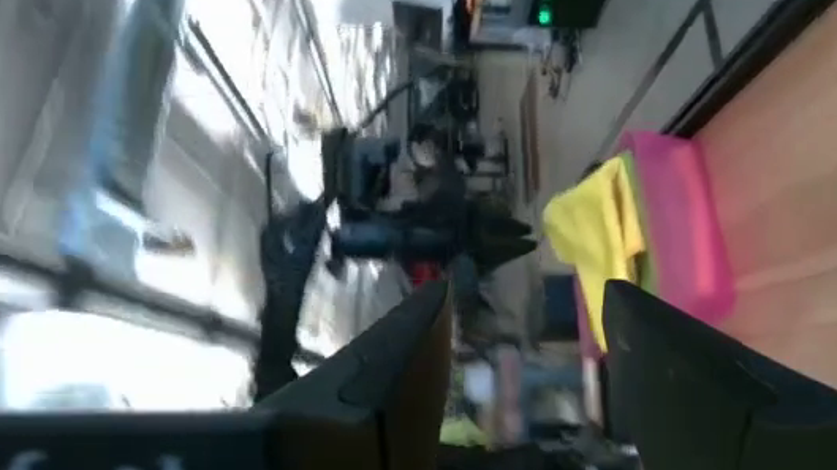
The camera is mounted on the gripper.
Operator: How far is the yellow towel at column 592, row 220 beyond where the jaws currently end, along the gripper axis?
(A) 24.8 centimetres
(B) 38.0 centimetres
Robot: (B) 38.0 centimetres
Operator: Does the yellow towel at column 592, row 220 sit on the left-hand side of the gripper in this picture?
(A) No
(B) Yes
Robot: (A) No
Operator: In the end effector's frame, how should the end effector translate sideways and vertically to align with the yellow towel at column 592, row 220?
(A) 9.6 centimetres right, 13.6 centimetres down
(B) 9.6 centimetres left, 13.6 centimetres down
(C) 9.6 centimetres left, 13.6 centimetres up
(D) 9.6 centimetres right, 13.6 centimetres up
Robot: (A) 9.6 centimetres right, 13.6 centimetres down
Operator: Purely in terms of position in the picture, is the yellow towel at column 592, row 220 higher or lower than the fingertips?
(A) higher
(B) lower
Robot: (A) higher
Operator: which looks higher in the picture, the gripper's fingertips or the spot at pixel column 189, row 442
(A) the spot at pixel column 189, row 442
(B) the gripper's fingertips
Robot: (B) the gripper's fingertips
